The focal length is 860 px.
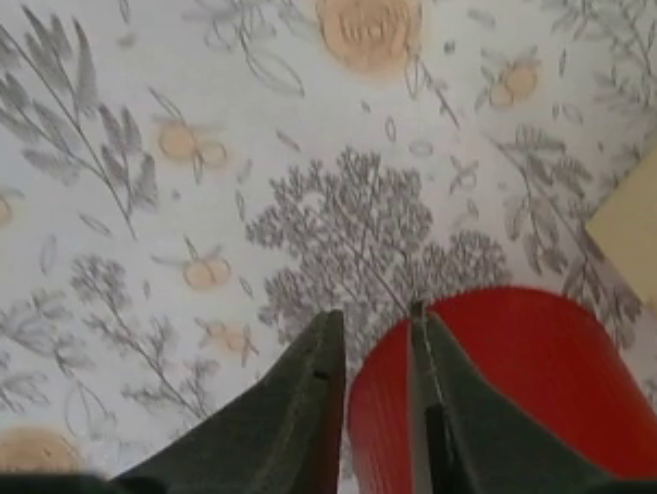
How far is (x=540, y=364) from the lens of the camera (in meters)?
0.27

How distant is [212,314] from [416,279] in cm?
7.1

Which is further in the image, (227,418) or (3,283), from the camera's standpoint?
(3,283)

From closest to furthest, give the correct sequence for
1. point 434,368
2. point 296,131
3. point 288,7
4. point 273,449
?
point 273,449 < point 434,368 < point 288,7 < point 296,131

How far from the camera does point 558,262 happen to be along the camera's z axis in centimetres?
29.7

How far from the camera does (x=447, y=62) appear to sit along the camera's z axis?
0.26 meters

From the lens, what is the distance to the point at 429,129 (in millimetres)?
267

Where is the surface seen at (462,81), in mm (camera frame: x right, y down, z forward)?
(41, -51, 259)

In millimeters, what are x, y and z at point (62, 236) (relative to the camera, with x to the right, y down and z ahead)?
(-83, -4, 273)

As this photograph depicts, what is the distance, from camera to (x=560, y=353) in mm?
272

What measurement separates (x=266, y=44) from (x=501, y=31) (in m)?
0.07

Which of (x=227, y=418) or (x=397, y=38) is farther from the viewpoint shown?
(x=397, y=38)

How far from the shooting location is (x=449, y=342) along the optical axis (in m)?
0.12

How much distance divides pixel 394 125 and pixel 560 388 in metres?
0.10

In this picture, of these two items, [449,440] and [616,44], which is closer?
[449,440]

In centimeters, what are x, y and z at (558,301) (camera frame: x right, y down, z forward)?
(8.2, 1.9, 30.0)

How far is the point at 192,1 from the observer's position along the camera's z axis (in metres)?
0.24

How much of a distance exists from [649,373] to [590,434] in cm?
10.3

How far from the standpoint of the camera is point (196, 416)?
12.46 inches

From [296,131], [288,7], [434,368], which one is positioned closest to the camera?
[434,368]

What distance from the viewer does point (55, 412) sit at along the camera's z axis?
309 millimetres

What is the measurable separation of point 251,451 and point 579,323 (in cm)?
23.0

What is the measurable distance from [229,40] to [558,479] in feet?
0.64
